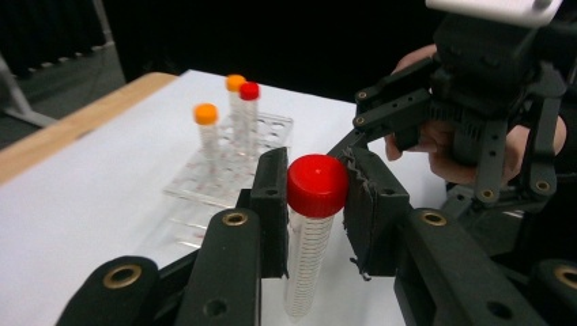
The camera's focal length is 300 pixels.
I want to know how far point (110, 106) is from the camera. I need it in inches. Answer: 20.8 inches
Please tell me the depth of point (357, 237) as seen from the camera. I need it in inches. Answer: 3.4 inches
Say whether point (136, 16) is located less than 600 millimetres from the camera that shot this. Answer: nope
